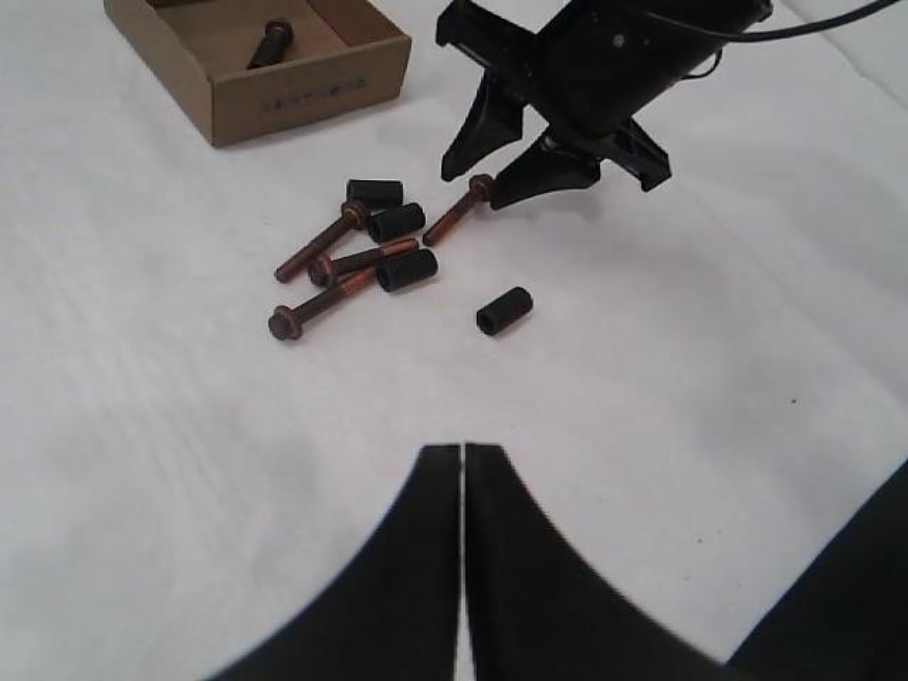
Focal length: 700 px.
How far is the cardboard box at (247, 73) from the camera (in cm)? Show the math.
Real size: about 15.7 cm
Opposite edges: (155, 73), (405, 73)
Apparent size = 405 - 155 = 250 px
Depth = focal length * real size / apparent size = 700 * 15.7 / 250 = 44.0 cm
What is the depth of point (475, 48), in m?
0.332
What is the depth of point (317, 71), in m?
0.430
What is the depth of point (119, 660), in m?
0.270
